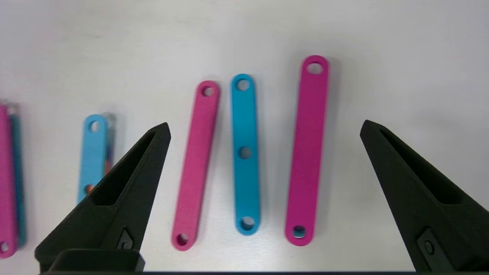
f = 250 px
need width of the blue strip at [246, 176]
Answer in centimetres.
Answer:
1.8 cm
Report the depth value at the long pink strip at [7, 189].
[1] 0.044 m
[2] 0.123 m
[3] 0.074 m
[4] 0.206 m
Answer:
4
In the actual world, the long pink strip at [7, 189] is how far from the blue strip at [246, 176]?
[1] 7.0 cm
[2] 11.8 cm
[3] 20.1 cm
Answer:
3
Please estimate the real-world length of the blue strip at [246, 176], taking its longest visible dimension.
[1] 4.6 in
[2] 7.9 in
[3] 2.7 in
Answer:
1
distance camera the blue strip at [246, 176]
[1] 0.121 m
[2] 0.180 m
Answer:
2
